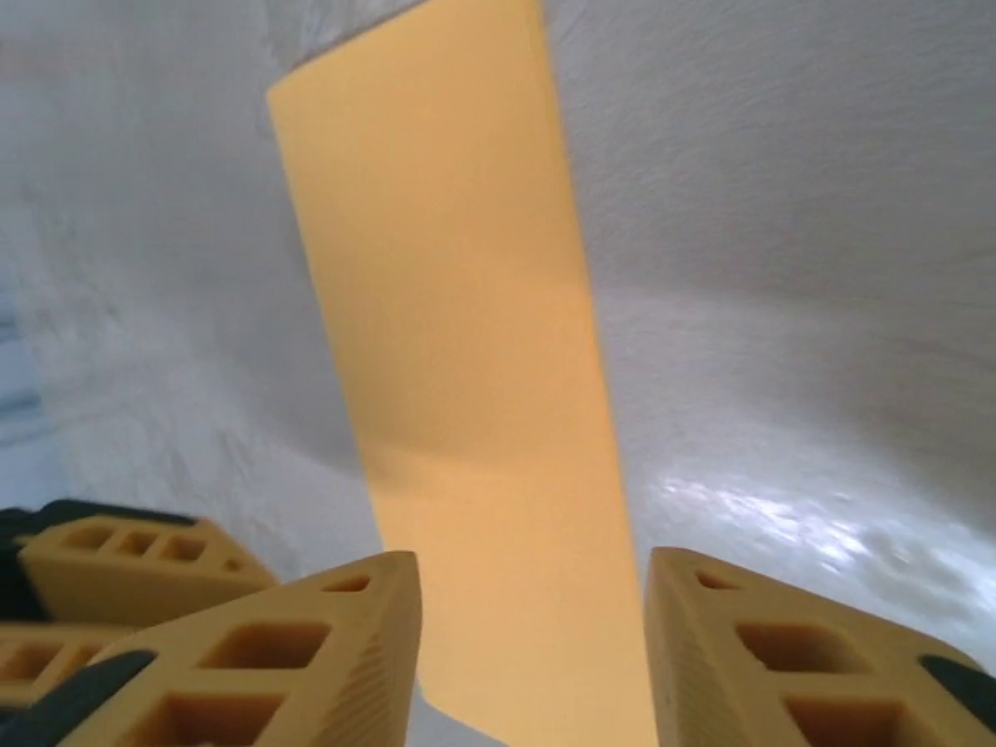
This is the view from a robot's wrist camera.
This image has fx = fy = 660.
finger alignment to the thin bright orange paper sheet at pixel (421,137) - 1.1 inches to the left / 1.8 inches up
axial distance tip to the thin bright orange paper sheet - 3.4 inches
